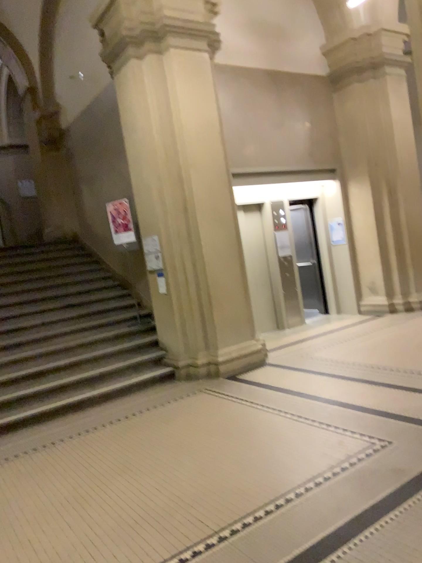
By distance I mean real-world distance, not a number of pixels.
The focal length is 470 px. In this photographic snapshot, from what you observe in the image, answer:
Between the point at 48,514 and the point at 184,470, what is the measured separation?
914 millimetres

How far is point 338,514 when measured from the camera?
2.48 meters

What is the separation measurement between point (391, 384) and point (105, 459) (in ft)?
8.78

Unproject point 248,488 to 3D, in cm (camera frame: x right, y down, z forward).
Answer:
(24, 132, 289)

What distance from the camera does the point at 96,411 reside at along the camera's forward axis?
4.89 metres

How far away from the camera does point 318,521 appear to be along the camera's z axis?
8.05 feet

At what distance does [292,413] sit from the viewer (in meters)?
4.07

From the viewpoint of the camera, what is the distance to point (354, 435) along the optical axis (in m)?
3.43

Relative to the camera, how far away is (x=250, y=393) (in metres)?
4.80

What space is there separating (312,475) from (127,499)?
1187 mm

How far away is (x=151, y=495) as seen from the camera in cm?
300

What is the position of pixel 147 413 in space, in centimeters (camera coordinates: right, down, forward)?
(-62, 137, 463)

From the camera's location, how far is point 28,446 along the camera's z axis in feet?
13.9

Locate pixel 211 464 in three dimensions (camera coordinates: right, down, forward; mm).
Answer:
(7, 1335, 3303)

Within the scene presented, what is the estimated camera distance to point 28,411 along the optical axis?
477cm
